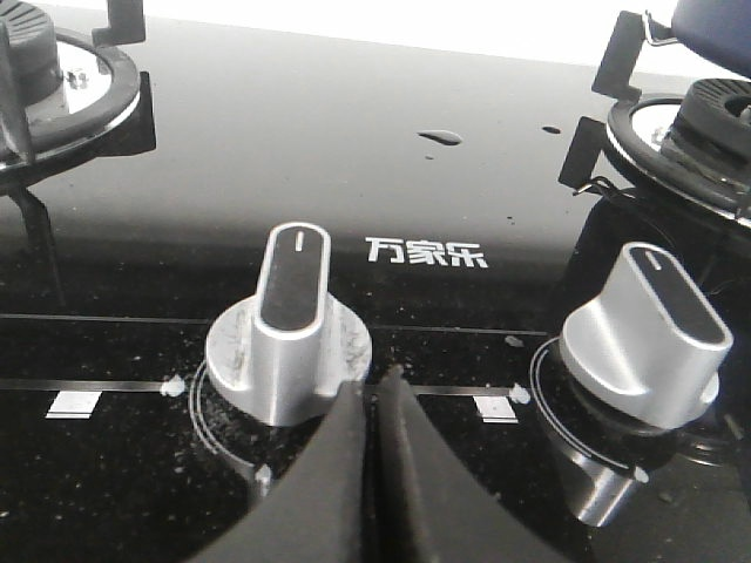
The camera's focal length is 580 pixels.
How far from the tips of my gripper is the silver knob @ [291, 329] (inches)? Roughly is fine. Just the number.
1
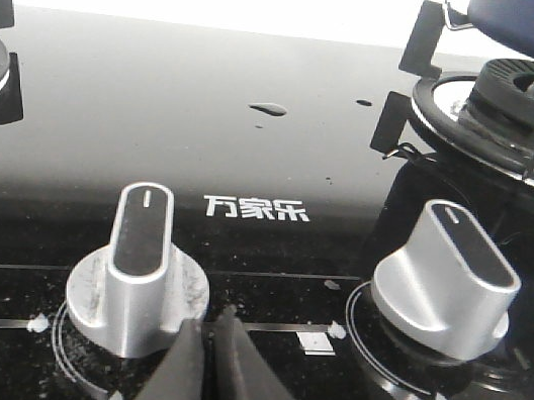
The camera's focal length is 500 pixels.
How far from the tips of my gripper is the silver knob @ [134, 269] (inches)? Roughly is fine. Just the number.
1
